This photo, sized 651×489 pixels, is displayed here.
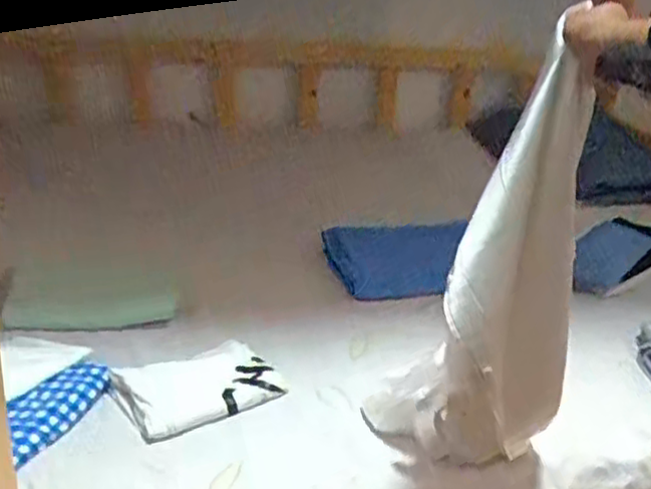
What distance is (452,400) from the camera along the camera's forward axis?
69.0 centimetres

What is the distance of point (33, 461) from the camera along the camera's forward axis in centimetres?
73.9

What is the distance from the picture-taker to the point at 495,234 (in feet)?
2.12

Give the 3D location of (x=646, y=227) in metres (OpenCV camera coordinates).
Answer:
(0.523, -0.028, 1.126)

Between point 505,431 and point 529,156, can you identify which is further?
point 505,431

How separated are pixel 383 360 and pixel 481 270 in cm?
29.3

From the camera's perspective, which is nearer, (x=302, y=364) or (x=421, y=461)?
(x=421, y=461)

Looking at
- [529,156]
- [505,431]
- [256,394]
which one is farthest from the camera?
[256,394]

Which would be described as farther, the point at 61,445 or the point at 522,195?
the point at 61,445

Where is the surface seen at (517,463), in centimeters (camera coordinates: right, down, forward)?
(22.5, 25.6, 81.6)

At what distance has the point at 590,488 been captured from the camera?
2.642 feet

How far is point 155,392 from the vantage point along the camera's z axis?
2.717 feet

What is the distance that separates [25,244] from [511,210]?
0.54 metres

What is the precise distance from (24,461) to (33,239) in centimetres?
23.9

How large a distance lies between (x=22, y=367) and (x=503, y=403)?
0.54 m

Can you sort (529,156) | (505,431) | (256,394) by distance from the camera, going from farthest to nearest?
1. (256,394)
2. (505,431)
3. (529,156)

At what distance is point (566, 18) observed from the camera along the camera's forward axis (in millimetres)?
587

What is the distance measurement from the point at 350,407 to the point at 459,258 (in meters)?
0.31

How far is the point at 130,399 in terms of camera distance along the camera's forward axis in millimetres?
818

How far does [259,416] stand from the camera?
84.9 centimetres

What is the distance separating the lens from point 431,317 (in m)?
0.96

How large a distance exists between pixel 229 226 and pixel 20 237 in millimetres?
248

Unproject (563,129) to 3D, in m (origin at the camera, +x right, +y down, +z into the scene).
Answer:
(0.211, -0.102, 0.614)
